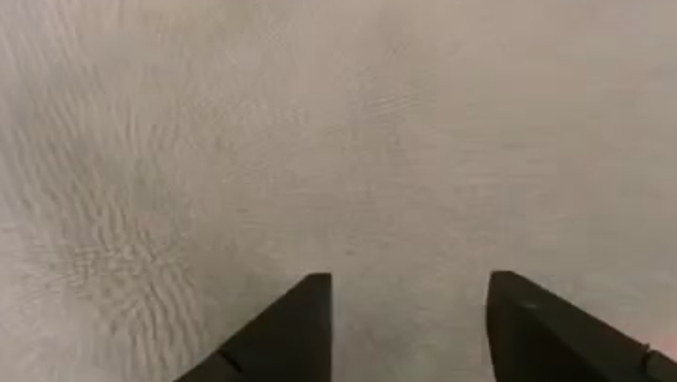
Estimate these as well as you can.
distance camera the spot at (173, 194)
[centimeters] about 12.3 centimeters
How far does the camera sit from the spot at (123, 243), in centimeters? about 12.3 centimeters
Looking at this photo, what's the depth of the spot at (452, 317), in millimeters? about 127 millimeters
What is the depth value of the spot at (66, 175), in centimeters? about 12.2 centimeters
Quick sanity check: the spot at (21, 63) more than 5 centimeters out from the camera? yes
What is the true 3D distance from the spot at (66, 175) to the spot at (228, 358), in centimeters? about 6.9 centimeters
